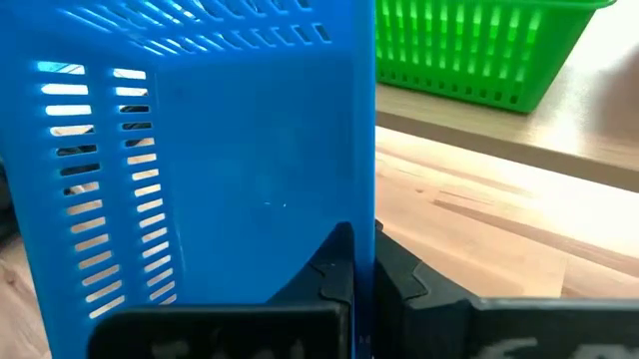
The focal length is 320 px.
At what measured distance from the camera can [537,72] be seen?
13.9 cm

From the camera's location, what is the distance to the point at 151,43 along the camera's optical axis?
0.15 m

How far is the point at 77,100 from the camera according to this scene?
131 millimetres

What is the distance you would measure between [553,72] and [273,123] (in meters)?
0.13

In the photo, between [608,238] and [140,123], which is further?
[608,238]

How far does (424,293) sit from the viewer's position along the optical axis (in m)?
0.06

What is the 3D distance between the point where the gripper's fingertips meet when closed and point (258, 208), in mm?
71

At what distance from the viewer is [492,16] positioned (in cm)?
13.1

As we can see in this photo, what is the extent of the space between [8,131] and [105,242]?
0.06 metres

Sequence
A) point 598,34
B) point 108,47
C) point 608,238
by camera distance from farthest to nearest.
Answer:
1. point 608,238
2. point 598,34
3. point 108,47

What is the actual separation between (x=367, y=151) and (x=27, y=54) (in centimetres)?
13.1

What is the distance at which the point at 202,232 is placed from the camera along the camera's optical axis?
0.564ft

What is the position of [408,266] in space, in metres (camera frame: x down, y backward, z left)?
(0.019, -0.073, -0.019)

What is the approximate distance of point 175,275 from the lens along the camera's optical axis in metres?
0.18

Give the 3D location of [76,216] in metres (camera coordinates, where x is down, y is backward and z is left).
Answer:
(0.015, -0.133, 0.104)

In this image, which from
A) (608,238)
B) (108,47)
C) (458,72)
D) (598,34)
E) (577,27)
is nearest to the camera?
(577,27)

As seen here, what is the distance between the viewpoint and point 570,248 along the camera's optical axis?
26.1 cm

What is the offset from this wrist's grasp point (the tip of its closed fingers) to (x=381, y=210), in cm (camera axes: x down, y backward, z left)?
(1.1, -20.7, -4.5)

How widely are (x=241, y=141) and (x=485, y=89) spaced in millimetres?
124

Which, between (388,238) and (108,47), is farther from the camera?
(108,47)

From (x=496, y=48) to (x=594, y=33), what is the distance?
0.12 m

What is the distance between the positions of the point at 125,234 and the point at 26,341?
0.24 metres

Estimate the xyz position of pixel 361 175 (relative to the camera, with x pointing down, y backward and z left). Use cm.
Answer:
(-0.1, -7.3, -0.8)

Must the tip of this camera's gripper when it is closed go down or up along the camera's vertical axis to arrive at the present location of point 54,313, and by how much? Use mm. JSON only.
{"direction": "down", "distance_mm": 34}

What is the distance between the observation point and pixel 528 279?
0.25 m

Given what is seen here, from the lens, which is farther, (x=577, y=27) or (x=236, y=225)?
(x=236, y=225)

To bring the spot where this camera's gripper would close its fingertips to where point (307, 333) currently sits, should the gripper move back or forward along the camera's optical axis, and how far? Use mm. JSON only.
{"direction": "back", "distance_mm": 74}
